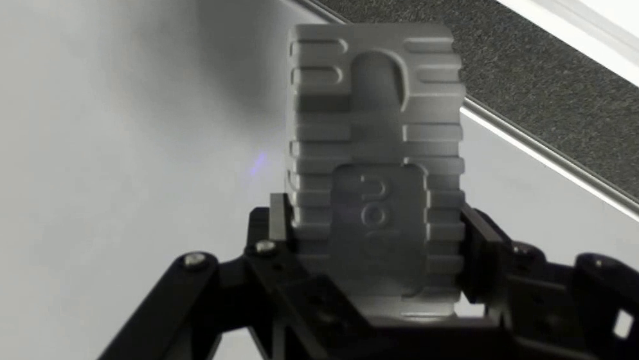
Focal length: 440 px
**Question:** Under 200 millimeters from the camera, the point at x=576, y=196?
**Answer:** No

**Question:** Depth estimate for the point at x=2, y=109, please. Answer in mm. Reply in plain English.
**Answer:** The camera is 392 millimeters from the point at x=2, y=109.

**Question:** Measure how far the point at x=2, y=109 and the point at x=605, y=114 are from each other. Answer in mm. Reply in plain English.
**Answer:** approx 1686 millimeters

